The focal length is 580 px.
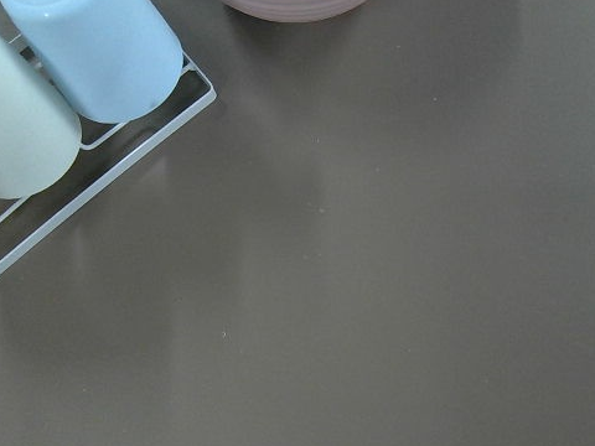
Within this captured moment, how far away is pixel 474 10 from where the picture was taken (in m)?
0.442

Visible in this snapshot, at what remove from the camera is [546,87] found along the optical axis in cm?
42.8

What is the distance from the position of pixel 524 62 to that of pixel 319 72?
15.4cm

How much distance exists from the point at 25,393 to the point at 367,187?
0.280 m

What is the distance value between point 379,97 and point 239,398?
240 mm

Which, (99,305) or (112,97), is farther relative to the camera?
(99,305)

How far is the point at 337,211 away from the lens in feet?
1.364

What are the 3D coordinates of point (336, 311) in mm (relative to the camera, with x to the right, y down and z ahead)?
(27, 62, 401)

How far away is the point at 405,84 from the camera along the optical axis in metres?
0.433

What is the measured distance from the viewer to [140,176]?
1.403 feet

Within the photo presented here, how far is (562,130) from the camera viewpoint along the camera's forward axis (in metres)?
0.421

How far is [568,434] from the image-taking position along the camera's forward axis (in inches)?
14.88

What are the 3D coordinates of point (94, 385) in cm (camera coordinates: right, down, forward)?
(-14.0, 11.3, 39.9)

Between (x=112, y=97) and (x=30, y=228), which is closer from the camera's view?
(x=112, y=97)

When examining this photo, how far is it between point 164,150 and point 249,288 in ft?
0.396

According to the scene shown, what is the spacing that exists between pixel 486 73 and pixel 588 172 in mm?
104

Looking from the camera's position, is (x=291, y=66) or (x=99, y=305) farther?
(x=291, y=66)

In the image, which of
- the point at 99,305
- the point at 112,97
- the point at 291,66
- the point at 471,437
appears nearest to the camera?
the point at 112,97

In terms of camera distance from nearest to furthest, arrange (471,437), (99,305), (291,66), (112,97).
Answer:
(112,97) < (471,437) < (99,305) < (291,66)

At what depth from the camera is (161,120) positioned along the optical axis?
0.430 meters

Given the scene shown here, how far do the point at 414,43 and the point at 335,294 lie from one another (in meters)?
0.198

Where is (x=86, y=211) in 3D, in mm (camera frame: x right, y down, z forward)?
(-154, -8, 424)

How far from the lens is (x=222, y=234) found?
0.416m
